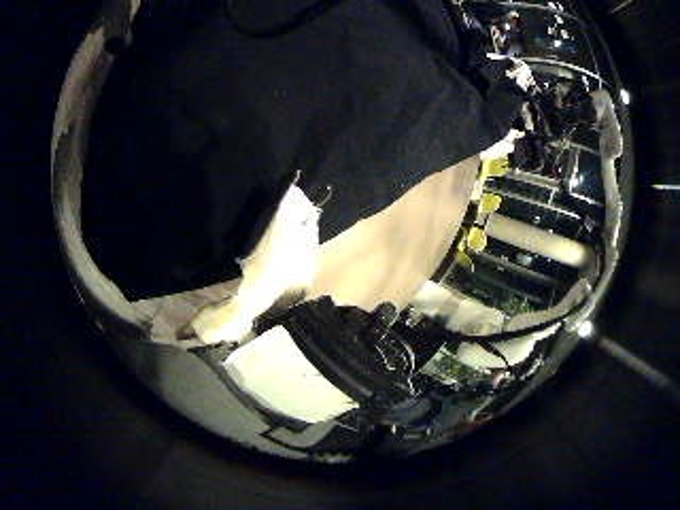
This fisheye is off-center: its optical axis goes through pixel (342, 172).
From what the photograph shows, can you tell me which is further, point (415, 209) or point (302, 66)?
point (415, 209)

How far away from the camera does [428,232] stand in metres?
0.23

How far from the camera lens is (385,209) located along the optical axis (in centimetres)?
14.6

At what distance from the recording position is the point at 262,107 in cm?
6.6

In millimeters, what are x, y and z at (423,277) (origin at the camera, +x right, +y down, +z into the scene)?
(175, 226, 282)

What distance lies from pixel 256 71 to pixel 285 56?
17mm

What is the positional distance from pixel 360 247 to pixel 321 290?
0.169ft

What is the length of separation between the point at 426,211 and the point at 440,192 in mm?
48

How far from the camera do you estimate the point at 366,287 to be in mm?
159

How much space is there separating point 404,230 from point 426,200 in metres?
0.05

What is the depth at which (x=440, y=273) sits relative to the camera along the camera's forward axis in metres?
2.94

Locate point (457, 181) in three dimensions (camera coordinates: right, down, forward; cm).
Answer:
(22.7, 1.9, 27.3)

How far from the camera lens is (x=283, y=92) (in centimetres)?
6.9

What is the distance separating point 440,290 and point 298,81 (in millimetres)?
555

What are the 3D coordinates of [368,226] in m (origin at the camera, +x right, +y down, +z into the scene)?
(0.023, 0.048, 0.137)

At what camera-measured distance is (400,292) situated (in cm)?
22.5

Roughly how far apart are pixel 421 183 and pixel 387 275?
12.4 centimetres

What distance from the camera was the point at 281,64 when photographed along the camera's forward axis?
0.215ft

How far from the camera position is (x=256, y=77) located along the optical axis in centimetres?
6.1
